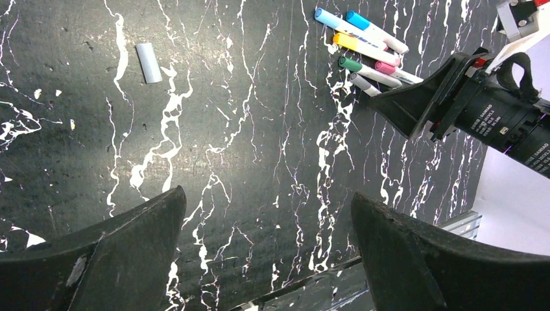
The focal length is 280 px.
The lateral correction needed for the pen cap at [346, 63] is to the right.
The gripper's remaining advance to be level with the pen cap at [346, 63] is 22 cm.
